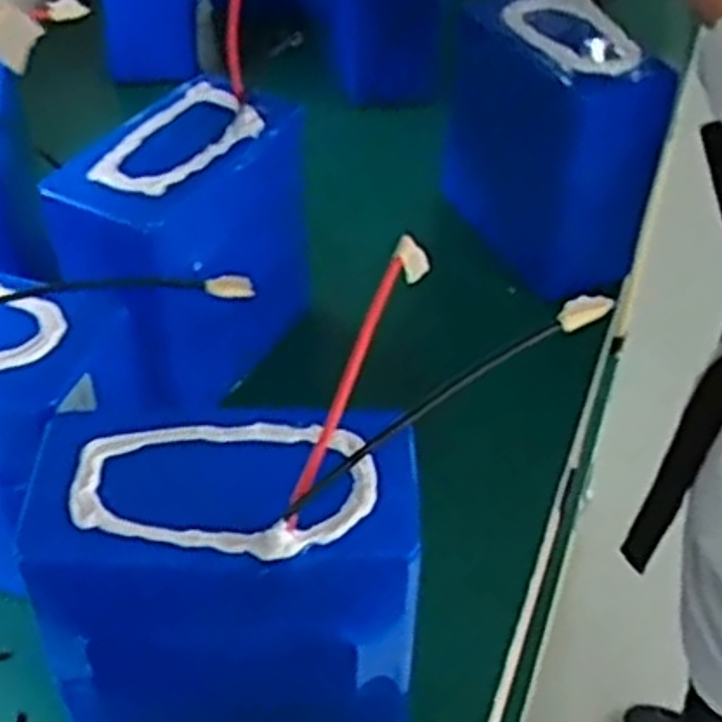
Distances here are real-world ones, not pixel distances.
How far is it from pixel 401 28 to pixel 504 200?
0.736ft

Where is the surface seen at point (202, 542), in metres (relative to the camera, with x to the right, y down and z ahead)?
(-0.054, 0.062, 0.353)

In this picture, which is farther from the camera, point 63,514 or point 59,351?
point 59,351

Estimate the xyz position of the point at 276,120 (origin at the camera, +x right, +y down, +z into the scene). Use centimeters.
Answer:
(-4.5, -12.7, 55.8)

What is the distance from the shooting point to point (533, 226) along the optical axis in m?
0.68

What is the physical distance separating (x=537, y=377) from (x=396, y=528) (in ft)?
1.16

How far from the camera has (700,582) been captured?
2.709 ft

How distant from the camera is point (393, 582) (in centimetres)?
36.0

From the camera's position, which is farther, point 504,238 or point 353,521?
point 504,238

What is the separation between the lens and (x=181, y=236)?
0.52 meters

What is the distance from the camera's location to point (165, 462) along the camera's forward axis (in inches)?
15.05

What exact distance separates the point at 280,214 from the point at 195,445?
218 millimetres

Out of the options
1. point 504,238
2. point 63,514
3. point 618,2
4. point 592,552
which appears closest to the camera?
point 63,514

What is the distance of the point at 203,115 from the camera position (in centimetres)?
56.2

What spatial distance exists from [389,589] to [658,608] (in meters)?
1.20

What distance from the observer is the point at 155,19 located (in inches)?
33.68

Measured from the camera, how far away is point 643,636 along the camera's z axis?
1.51 meters

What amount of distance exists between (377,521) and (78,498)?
10.6 cm

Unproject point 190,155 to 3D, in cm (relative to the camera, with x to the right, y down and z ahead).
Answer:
(-8.7, -10.4, 53.3)

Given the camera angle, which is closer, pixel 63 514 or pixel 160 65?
pixel 63 514

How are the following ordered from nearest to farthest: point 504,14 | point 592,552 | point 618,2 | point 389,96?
point 504,14
point 389,96
point 618,2
point 592,552

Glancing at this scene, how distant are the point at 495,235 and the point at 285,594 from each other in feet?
1.35

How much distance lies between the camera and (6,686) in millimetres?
470
